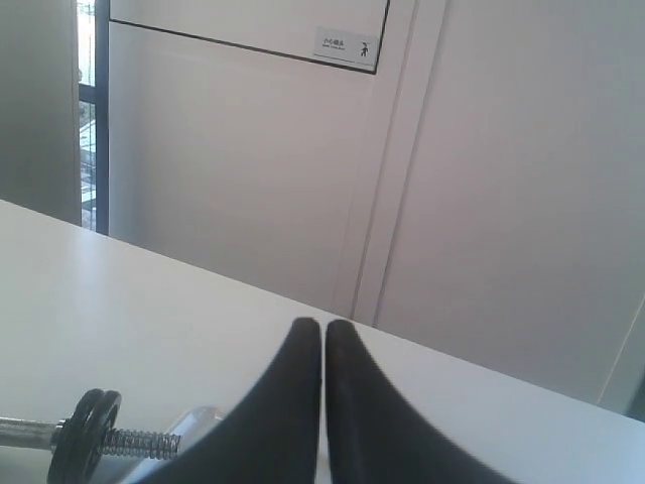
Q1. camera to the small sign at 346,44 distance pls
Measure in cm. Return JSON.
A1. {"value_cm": 119.1}

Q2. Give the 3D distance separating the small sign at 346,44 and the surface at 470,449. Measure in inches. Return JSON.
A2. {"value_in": 36.2}

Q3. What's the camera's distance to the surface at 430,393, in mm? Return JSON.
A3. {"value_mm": 665}

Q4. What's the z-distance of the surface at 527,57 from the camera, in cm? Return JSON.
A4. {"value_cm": 104.9}

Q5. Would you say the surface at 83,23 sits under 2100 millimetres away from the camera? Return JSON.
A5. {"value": true}

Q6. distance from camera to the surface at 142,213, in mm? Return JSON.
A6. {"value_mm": 1626}

